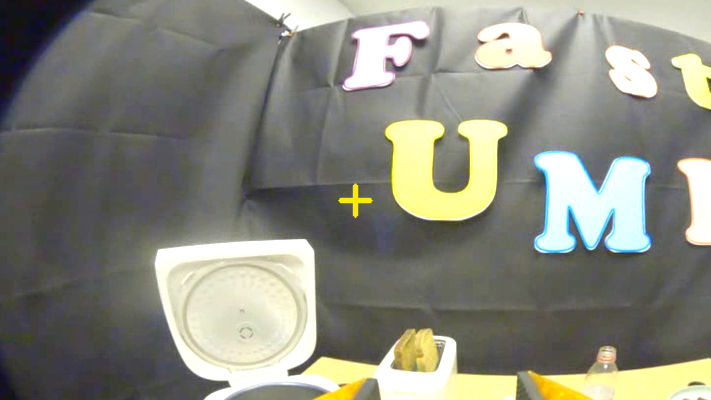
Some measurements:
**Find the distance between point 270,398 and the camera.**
about 444 millimetres

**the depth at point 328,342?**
about 941 millimetres

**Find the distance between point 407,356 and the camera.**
about 536 millimetres

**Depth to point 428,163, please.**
about 902 millimetres

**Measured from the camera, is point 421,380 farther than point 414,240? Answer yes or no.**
no

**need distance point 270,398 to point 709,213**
about 1288 millimetres

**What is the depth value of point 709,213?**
about 494 millimetres

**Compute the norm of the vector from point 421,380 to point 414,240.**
about 490 millimetres

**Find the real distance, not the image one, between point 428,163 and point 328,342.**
about 724 millimetres

